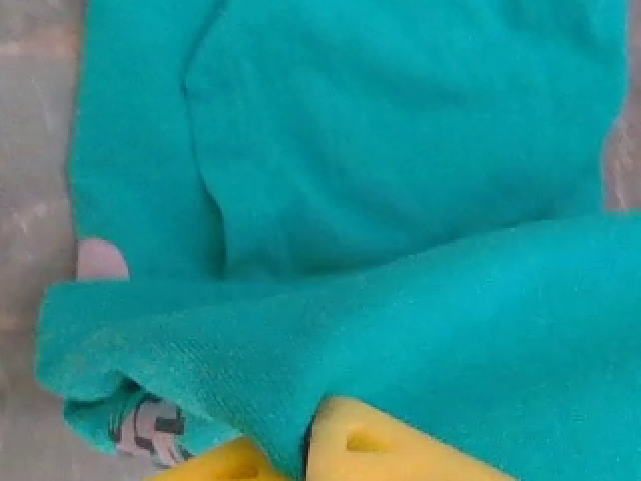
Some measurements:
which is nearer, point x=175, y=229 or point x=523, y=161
point x=175, y=229
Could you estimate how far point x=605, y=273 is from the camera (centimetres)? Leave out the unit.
14.7
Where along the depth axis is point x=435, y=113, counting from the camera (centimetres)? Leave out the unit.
28.1
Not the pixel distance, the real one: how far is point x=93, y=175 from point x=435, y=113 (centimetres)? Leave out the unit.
12.3
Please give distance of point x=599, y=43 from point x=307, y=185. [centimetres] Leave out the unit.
14.1
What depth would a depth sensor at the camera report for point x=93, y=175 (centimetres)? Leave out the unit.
23.0
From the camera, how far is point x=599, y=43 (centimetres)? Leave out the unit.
31.2
